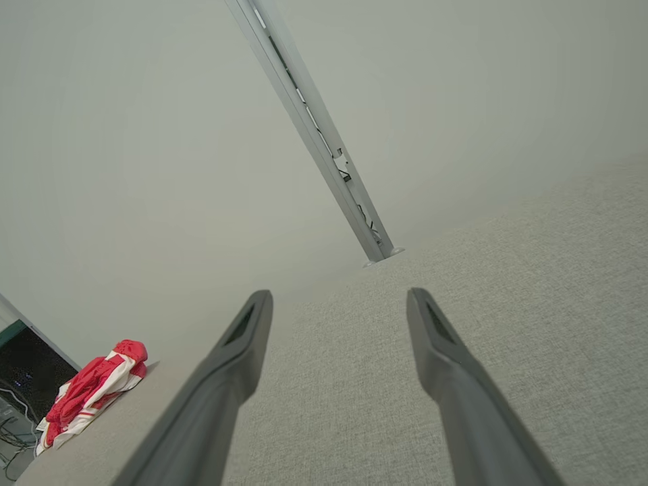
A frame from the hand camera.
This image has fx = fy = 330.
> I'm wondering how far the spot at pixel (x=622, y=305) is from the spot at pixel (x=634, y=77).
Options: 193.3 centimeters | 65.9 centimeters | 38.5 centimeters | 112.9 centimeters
65.9 centimeters
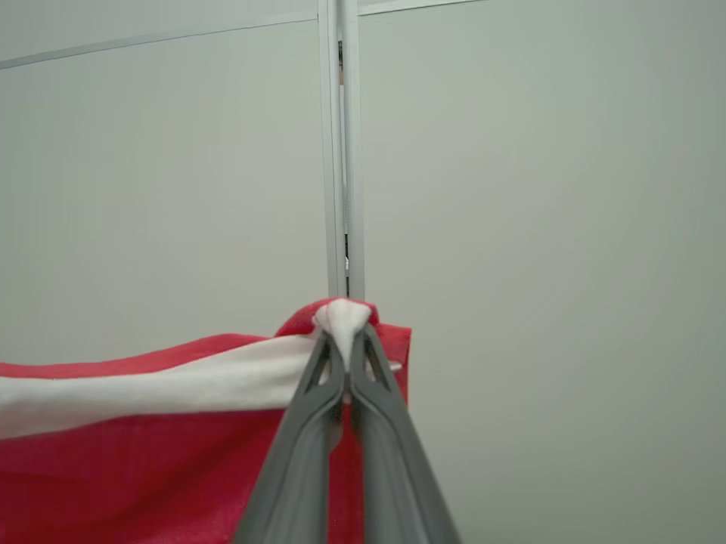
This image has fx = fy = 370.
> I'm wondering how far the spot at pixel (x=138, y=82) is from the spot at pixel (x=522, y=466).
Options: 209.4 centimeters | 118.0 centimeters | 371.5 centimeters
118.0 centimeters
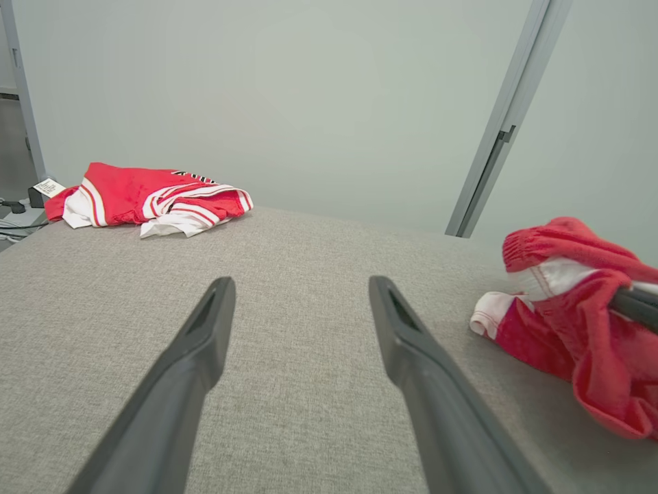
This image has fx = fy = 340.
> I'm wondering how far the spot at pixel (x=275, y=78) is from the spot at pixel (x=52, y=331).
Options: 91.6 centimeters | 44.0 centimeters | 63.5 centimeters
63.5 centimeters
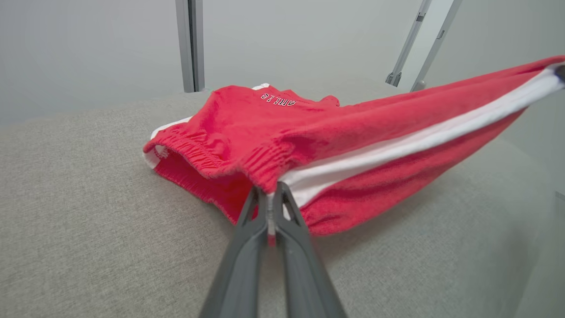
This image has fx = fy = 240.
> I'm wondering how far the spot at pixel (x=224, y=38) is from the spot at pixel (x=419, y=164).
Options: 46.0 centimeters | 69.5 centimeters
69.5 centimeters
